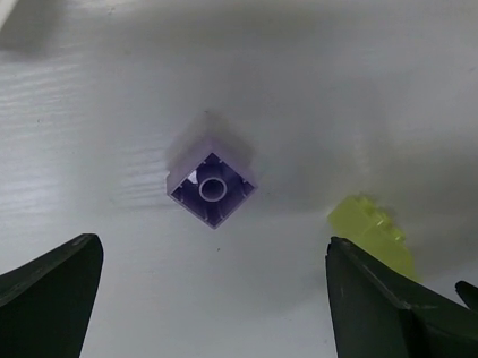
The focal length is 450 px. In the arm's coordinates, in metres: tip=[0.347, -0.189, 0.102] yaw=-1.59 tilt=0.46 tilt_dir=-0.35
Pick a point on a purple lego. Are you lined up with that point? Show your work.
Purple lego: at (213, 181)
Where the gripper would land: (189, 169)
Gap right in the picture ~ 0.011 m
Gap up in the picture ~ -0.008 m
Picture right, in the arm's axes = (cos(yaw), sin(yaw)) = (cos(-1.59), sin(-1.59)) = (-0.019, -1.000)
Picture up, in the arm's axes = (-sin(yaw), cos(yaw)) = (1.000, -0.019)
Move = gap right * picture right + gap up * picture up = 0.011 * (-0.019, -1.000) + (-0.008) * (1.000, -0.019) = (-0.008, -0.011) m
Target = tip + move = (0.347, -0.189) + (-0.008, -0.011) = (0.339, -0.200) m
Length of the move = sqrt((-0.008)**2 + (-0.011)**2) = 0.014 m
Lined up (within 0.02 m)? 0.014 < 0.02, so yes
